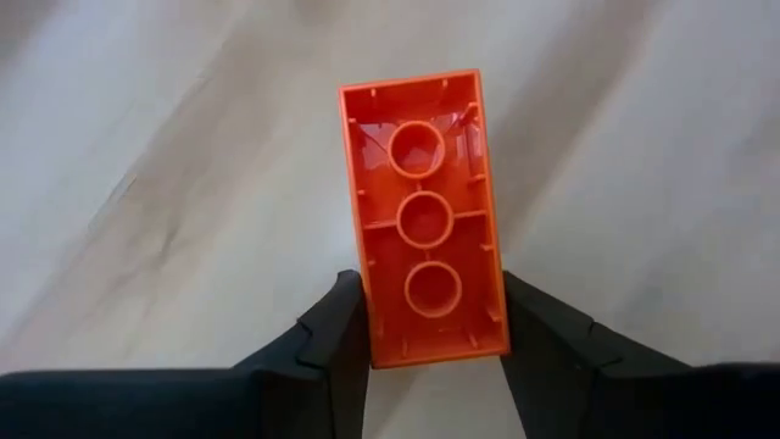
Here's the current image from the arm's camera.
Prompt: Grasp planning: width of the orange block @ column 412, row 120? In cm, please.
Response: 3.1cm

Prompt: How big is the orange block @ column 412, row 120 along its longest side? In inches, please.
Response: 2.4in

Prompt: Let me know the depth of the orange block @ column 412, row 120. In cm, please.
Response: 9.5cm

